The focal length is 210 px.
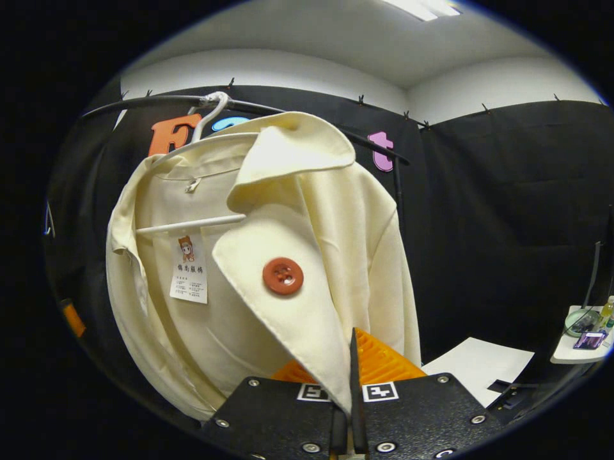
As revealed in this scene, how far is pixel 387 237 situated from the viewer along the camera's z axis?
0.598 feet

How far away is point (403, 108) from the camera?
199.3 cm

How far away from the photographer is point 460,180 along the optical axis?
1001 mm

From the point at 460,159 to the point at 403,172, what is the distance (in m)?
0.435

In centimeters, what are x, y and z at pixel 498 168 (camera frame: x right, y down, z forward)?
(108.9, -43.7, 74.4)

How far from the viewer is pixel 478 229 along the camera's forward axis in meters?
0.873

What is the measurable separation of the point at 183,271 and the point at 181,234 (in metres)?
0.049

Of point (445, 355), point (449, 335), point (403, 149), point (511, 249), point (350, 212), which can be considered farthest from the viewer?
point (403, 149)

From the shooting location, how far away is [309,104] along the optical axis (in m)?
0.967

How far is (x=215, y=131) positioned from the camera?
0.812 metres

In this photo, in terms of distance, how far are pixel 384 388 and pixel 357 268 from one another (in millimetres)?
120

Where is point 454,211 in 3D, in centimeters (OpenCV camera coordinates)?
(91.6, -14.5, 103.8)

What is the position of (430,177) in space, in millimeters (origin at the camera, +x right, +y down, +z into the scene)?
(862, -436, 1218)

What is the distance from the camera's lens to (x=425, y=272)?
3.749ft

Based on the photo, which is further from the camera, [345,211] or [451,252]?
[451,252]

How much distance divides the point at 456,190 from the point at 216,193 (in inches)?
53.23

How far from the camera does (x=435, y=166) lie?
1187mm

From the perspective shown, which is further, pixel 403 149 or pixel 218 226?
pixel 403 149

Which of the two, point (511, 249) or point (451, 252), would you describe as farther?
point (451, 252)

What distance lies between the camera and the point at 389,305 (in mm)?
169

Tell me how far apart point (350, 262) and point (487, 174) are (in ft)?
4.191

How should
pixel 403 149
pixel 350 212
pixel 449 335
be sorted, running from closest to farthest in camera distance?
pixel 350 212 → pixel 449 335 → pixel 403 149

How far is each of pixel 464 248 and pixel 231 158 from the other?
4.145 feet
